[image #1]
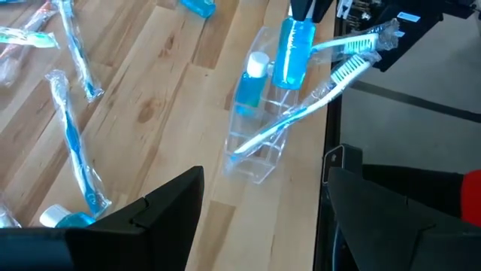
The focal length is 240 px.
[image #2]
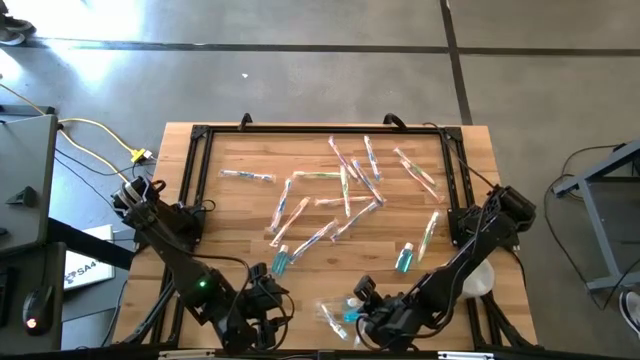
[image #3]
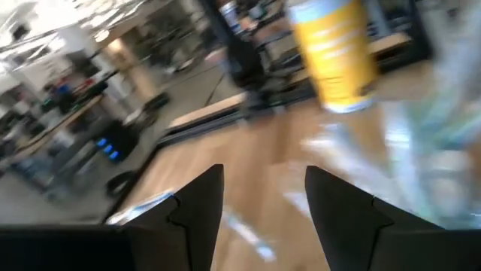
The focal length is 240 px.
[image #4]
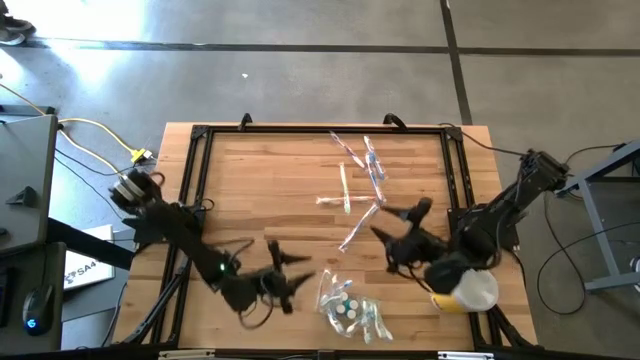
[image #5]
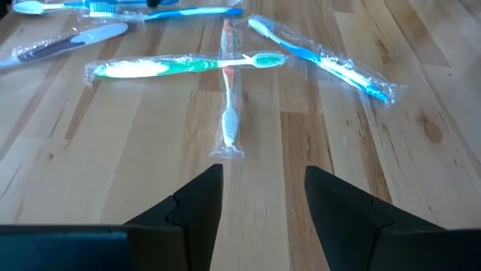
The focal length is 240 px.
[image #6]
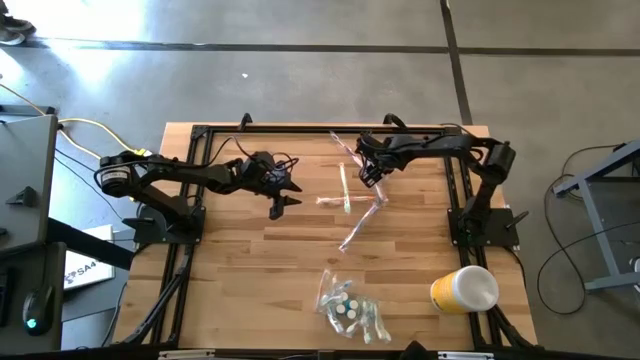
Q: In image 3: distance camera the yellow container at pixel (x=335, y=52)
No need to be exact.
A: The distance between the lens and the yellow container at pixel (x=335, y=52) is 40 cm.
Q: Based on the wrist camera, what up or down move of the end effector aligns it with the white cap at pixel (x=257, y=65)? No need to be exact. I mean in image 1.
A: The up/down offset of the white cap at pixel (x=257, y=65) from the tool axis, in the gripper's own frame, is 4 cm up.
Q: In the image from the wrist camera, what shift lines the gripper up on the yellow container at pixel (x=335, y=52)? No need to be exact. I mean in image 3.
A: Centering the claw on the yellow container at pixel (x=335, y=52) means moving it 14 cm right and 5 cm up.
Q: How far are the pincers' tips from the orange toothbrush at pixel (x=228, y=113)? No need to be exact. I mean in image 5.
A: The orange toothbrush at pixel (x=228, y=113) sits 11 cm from the gripper's fingertips.
